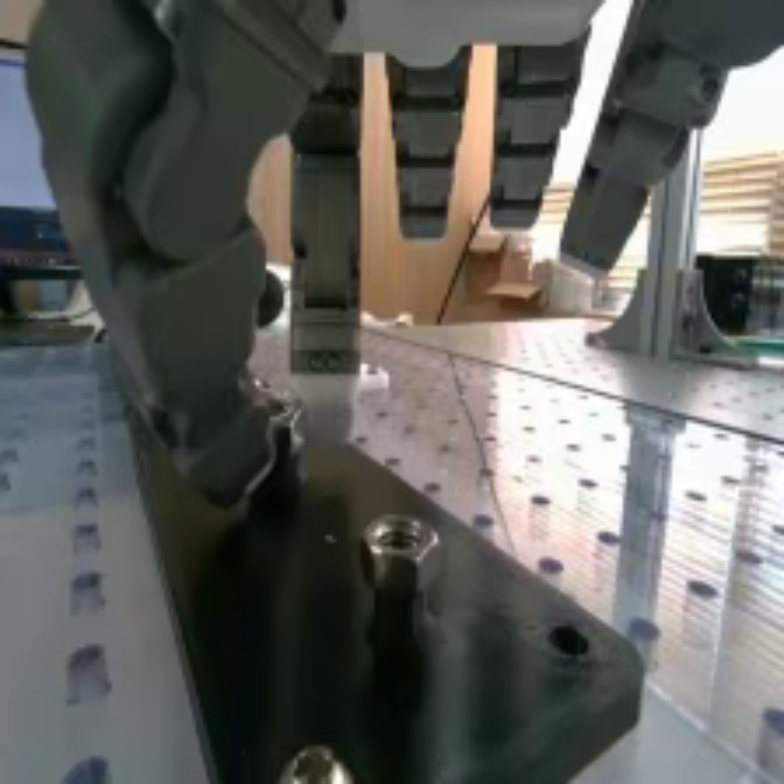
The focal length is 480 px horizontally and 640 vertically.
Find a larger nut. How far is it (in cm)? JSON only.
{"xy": [400, 558], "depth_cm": 7.9}
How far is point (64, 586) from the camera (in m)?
0.108
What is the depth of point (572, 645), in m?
0.089
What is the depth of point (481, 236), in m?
3.333
